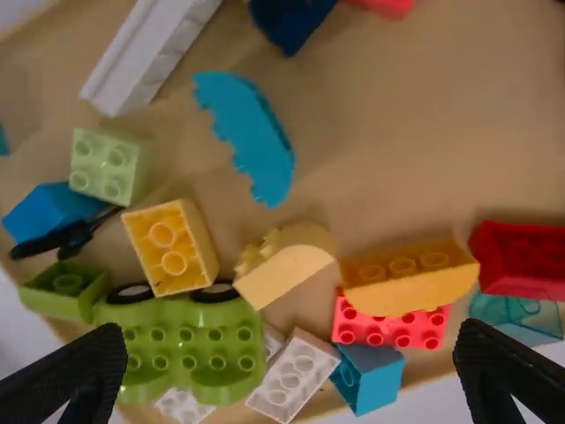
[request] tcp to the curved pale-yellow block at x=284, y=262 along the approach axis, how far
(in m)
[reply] Approximately 0.067 metres
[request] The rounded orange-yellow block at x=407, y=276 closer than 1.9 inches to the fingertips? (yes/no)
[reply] No
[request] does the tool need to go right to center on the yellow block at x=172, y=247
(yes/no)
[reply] No
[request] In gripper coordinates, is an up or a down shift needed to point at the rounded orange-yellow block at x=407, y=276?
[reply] Down
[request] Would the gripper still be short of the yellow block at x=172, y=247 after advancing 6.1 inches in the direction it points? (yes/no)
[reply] No
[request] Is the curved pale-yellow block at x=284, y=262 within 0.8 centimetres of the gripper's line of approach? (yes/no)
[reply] No
